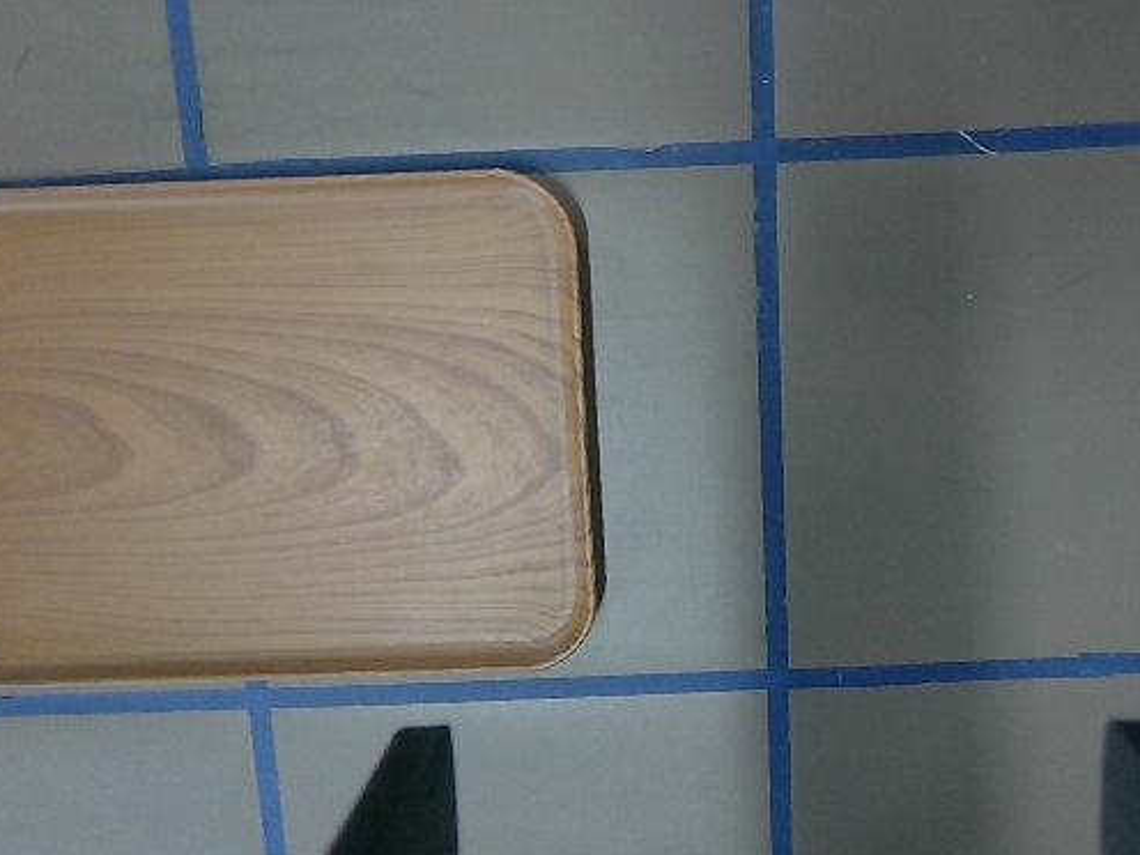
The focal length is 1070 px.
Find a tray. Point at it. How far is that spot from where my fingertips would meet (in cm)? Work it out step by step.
Where the fingertips would meet: at (771, 749), depth ≈ 16.0 cm
Tray: at (272, 421), depth ≈ 47.5 cm
Ahead = object depth - fingertip depth = 47.5 - 16.0 = 31.5 cm
Right of the fingertips ≈ -19.8 cm
Down from the fingertips ≈ -3.3 cm
Total distance = √(ahead² + right² + down²) = √(31.5² + (-19.8)² + (-3.3)²) = 37.4 cm
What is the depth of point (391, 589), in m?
0.488
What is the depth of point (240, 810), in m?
0.508
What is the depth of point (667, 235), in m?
0.462
